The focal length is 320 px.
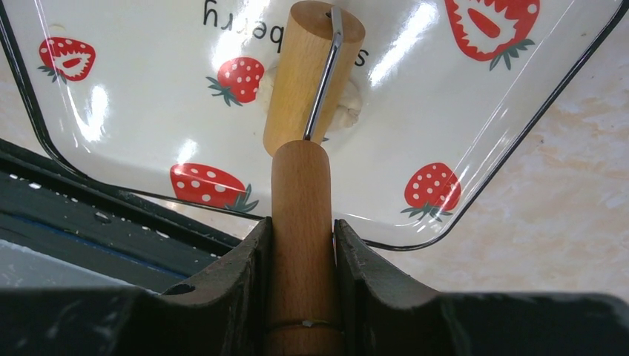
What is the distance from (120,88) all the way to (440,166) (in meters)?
0.26

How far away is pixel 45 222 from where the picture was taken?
1.122ft

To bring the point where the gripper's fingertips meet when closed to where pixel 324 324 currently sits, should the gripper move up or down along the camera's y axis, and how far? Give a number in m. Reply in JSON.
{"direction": "down", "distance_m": 0.027}

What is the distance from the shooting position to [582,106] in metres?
0.23

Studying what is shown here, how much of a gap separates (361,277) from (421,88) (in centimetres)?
17.8

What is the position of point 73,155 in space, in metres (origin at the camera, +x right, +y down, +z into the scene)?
(-0.207, -0.021, 0.271)

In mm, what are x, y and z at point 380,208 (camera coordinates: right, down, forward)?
(62, 26, 300)

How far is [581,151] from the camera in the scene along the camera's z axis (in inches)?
9.83

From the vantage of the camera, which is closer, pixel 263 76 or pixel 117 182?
pixel 263 76

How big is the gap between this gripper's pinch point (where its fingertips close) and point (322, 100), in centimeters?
6.5

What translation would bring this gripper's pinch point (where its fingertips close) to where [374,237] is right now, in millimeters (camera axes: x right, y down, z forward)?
(64, 38, 178)

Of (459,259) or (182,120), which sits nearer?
(182,120)

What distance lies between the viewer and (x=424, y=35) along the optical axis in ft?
0.66

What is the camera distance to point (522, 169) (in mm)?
264

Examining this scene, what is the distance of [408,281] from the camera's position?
0.258ft

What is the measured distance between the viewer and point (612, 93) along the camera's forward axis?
21.9 cm

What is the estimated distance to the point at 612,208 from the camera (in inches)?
11.18

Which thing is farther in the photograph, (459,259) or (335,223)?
(459,259)

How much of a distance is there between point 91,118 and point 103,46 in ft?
0.21

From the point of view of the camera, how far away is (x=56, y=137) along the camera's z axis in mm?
263

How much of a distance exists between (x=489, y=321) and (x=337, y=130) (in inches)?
8.68

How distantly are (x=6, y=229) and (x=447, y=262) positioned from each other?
0.48 m

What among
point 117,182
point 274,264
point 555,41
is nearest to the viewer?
point 274,264

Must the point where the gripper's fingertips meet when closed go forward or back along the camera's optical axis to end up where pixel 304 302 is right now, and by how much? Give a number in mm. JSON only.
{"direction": "back", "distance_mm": 42}

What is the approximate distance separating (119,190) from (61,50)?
12.8cm

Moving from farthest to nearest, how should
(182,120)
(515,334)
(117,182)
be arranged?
(117,182) > (182,120) > (515,334)

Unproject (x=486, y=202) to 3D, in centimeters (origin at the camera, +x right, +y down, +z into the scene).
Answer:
(15.6, 2.0, 28.9)
